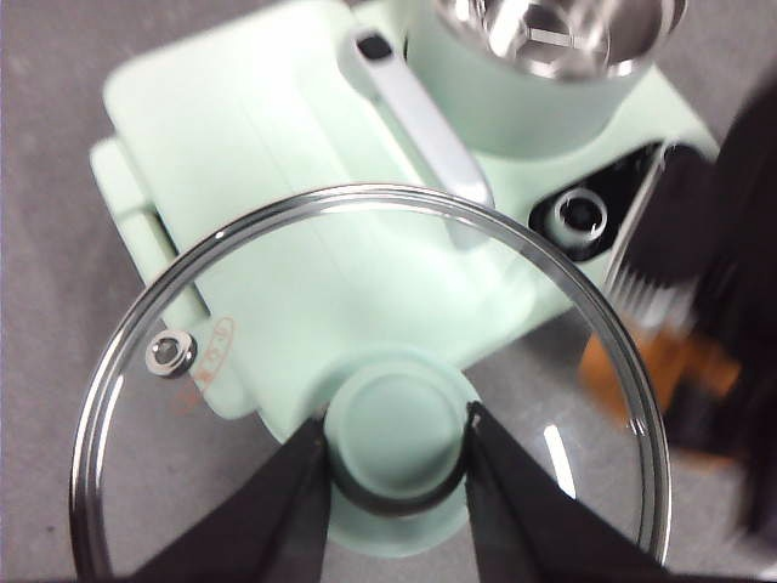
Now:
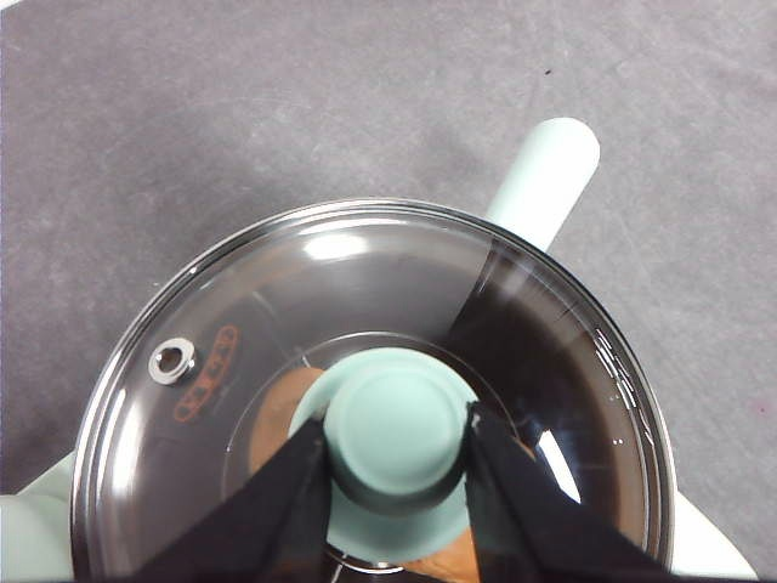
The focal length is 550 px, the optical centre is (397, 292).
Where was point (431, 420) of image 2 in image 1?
moved
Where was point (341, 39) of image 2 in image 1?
out of view
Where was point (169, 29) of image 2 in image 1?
out of view
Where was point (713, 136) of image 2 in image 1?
out of view
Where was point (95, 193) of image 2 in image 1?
out of view
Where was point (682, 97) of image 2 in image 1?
out of view
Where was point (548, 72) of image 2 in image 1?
out of view
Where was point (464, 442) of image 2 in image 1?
on the gripper
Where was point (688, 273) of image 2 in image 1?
[731, 43]
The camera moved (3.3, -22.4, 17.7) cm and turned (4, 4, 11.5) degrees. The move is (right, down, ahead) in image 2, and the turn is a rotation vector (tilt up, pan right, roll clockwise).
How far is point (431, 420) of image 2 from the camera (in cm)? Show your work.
In image 1: it moved, so can't triangulate
Estimated depth ≈ 10.8 cm
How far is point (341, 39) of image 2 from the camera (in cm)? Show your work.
In image 1: out of view, so can't triangulate
Estimated depth ≈ 40.0 cm
